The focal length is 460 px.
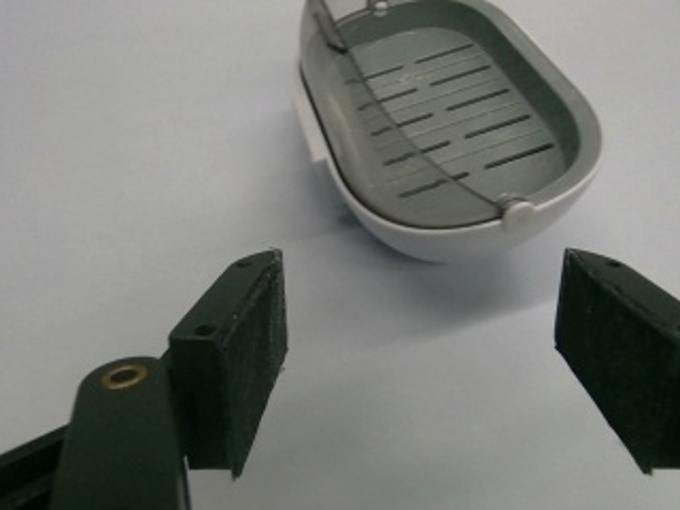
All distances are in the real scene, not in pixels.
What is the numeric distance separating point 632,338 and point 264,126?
0.176 meters

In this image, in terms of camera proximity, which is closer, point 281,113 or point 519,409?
point 519,409

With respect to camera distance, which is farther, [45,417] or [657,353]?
[45,417]

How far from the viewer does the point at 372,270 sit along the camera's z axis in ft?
0.543

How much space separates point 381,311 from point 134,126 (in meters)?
0.137

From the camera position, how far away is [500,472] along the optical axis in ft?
0.413

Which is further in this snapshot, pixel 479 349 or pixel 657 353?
pixel 479 349

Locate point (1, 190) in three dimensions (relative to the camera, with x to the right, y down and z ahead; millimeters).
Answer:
(-125, -24, 179)

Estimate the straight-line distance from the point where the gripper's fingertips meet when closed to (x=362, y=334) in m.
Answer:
0.045

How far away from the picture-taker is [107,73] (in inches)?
8.97

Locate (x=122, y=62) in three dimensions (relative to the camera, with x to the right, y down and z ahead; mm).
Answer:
(-107, -95, 234)

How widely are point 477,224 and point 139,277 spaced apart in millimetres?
111

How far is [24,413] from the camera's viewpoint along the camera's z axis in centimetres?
13.0

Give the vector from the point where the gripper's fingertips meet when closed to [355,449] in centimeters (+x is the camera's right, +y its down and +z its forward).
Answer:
(-1.4, 4.8, 1.7)

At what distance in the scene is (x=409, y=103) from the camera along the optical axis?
17.9cm

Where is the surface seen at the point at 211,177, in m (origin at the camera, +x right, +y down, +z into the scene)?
(-0.051, -0.031, 0.190)

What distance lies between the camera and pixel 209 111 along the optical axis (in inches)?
8.48

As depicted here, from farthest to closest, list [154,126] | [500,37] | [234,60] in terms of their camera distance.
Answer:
1. [234,60]
2. [154,126]
3. [500,37]

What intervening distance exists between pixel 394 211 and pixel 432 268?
3.8 cm

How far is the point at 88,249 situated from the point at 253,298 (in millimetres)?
109

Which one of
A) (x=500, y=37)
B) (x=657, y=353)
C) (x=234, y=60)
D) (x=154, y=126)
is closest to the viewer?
(x=657, y=353)

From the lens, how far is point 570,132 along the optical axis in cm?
14.4

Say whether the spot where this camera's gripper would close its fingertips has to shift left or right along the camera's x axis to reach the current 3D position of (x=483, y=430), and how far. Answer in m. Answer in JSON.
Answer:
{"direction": "right", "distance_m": 0.024}

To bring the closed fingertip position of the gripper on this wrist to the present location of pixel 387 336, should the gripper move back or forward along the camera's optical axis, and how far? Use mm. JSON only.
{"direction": "forward", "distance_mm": 39}

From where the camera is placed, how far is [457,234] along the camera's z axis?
0.127 m

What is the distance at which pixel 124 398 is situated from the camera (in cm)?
6.3

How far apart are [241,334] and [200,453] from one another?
0.062 feet
